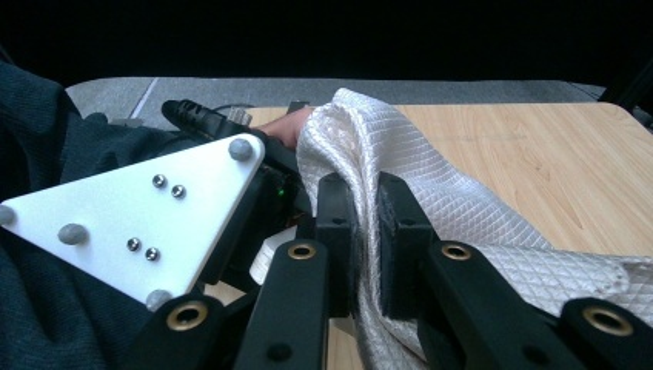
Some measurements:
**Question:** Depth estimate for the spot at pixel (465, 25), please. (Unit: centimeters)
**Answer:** About 110 cm

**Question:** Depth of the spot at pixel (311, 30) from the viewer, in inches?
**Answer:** About 46 in

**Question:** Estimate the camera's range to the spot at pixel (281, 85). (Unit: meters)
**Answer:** About 1.56 m

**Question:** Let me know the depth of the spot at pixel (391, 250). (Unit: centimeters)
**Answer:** About 8 cm

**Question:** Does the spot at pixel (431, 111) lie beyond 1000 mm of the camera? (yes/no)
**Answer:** No

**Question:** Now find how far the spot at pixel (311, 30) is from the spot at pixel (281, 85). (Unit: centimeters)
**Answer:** About 43 cm

